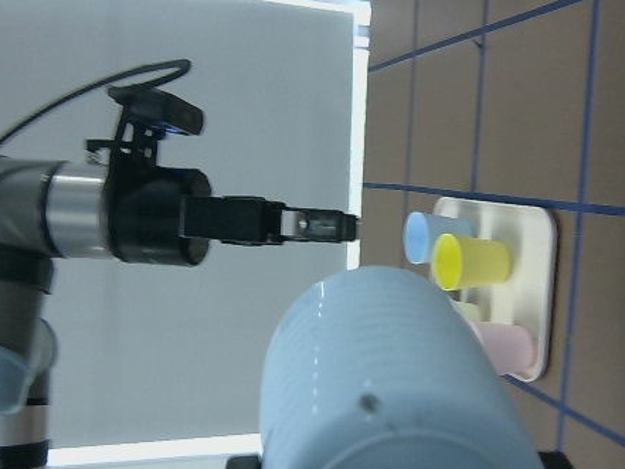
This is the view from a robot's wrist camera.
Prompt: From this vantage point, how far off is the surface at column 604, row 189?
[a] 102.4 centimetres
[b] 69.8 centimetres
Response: [b]

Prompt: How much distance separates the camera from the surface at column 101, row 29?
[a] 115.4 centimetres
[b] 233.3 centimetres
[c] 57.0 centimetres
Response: [b]

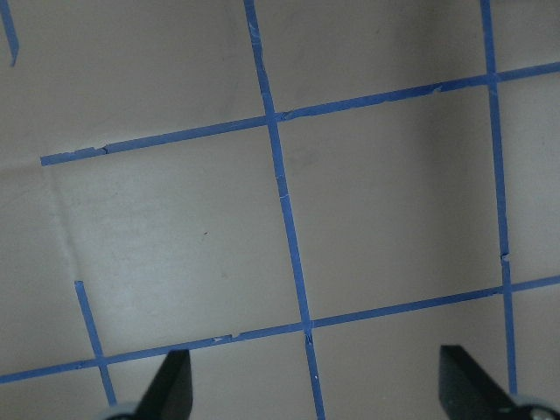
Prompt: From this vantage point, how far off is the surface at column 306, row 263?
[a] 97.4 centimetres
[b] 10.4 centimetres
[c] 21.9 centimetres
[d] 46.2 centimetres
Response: [d]

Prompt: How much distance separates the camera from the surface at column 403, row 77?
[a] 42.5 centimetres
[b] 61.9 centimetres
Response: [a]

